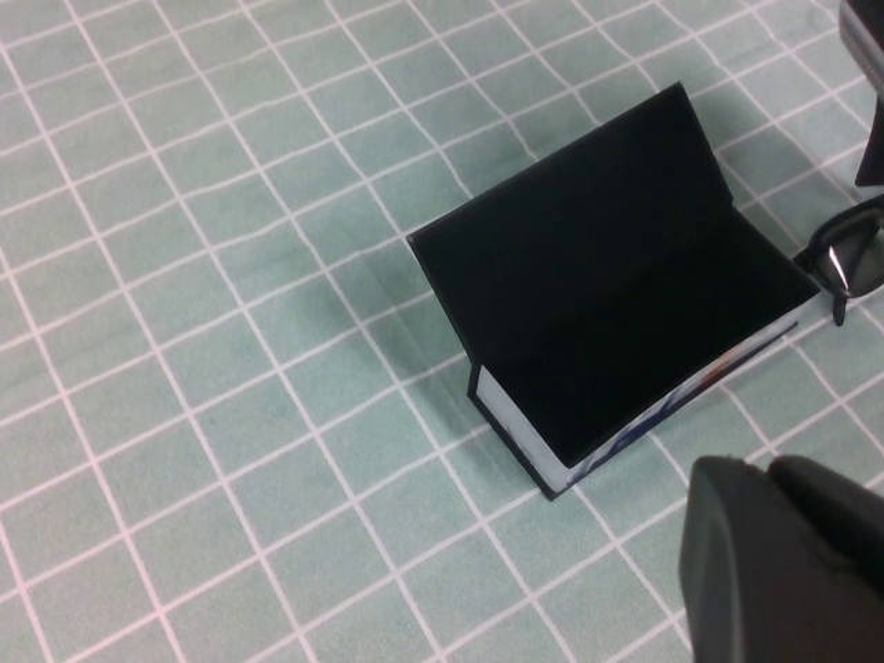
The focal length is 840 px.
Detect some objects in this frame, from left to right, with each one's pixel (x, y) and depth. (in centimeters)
open black box: [591, 293]; 40.5 cm
black sunglasses: [844, 254]; 44.6 cm

